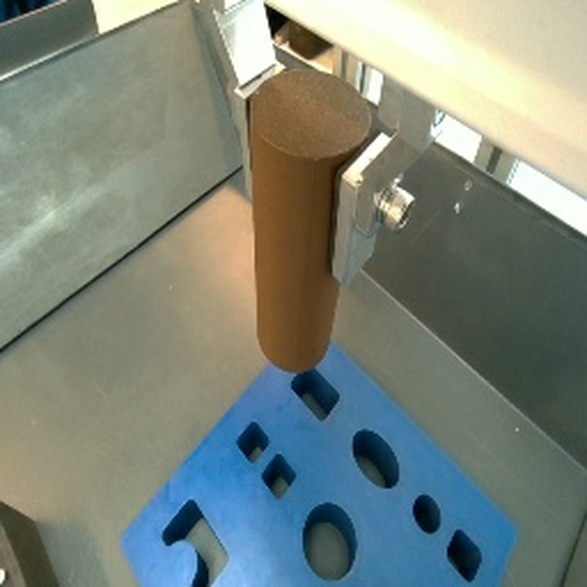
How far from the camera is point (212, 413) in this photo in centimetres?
38.6

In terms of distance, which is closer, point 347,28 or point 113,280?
point 347,28

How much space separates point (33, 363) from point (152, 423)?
165 millimetres

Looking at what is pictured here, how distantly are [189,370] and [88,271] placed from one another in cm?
18.4

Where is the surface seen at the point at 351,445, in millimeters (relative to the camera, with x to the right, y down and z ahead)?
(58, 102, 319)

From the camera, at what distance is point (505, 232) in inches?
12.69

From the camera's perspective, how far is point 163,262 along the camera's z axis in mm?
494

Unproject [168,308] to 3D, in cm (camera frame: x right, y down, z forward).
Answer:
(-15.1, 1.4, 45.7)

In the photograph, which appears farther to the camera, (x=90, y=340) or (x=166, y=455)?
(x=90, y=340)

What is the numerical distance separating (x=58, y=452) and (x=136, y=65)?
0.376 meters

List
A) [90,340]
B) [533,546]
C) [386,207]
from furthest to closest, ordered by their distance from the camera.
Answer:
[90,340] > [533,546] > [386,207]

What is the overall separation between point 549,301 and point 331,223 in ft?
0.971

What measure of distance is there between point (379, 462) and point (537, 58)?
1.065 ft

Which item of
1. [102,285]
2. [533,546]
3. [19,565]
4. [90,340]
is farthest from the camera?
[102,285]

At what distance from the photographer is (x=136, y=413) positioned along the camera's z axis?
15.26 inches

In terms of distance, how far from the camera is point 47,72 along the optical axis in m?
0.421

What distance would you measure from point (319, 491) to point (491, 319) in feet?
0.731

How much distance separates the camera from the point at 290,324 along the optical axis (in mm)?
155

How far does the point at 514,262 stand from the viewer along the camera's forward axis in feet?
1.074

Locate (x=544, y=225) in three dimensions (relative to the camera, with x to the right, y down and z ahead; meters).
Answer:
(0.217, -0.043, 0.299)

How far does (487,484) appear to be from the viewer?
1.142 ft

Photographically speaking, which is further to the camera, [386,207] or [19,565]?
[19,565]

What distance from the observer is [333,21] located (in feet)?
0.287
